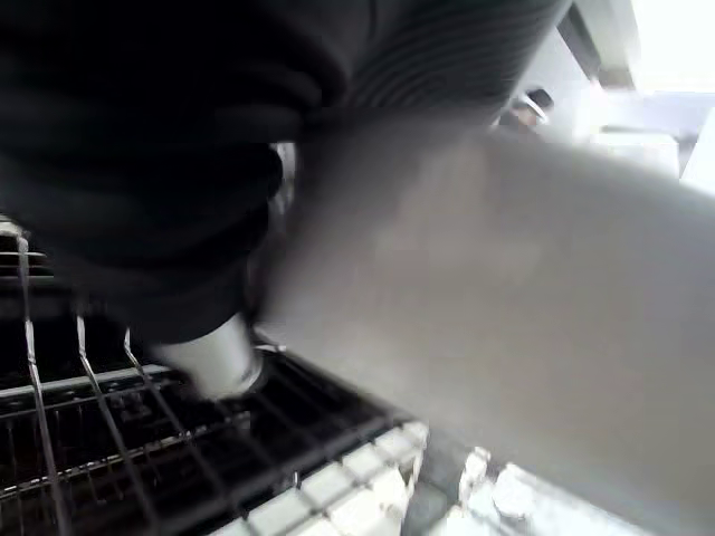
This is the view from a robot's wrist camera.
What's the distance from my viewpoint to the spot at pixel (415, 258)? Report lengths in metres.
0.059 m
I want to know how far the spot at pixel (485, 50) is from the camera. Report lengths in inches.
2.8 in
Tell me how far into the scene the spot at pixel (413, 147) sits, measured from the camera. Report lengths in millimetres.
71 mm
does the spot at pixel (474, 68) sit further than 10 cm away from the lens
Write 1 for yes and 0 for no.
0
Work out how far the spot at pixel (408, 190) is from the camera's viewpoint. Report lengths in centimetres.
7.4 cm
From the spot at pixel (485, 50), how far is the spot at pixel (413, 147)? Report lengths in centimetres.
2.5 cm
